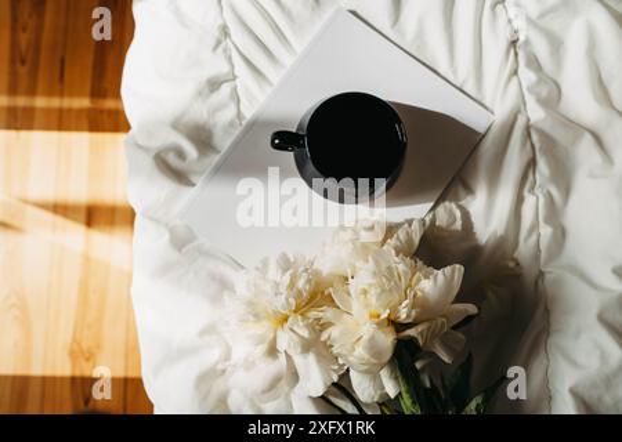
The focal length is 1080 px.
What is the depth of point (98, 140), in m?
1.469
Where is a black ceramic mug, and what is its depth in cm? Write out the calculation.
Location: (347, 147)
Edge pixels: (274, 148), (405, 145)
Apparent size = √((405 - 274)² + (148 - 145)²) = 131 px
True size ≈ 12.4 cm
Distance = focal length × true size / apparent size = 1080 × 12.4 / 131 = 102.2 cm
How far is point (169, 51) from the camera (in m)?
1.137
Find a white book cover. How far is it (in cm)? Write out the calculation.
Location: (282, 111)
Edge pixels: (188, 224), (445, 80)
Apparent size = √((445 - 188)² + (224 - 80)²) = 295 px
True size ≈ 30.1 cm
Distance = focal length × true size / apparent size = 1080 × 30.1 / 295 = 110.2 cm
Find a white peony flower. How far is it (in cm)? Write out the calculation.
Location: (393, 312)
Edge pixels: (351, 381), (422, 223)
Apparent size = √((422 - 351)² + (381 - 223)²) = 173 px
True size ≈ 14.5 cm
Distance = focal length × true size / apparent size = 1080 × 14.5 / 173 = 90.5 cm
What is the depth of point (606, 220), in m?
1.075
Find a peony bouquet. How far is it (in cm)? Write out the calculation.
Location: (351, 329)
Edge pixels: (227, 334), (476, 312)
Apparent size = √((476 - 227)² + (334 - 312)²) = 250 px
True size ≈ 21.3 cm
Distance = focal length × true size / apparent size = 1080 × 21.3 / 250 = 92.0 cm
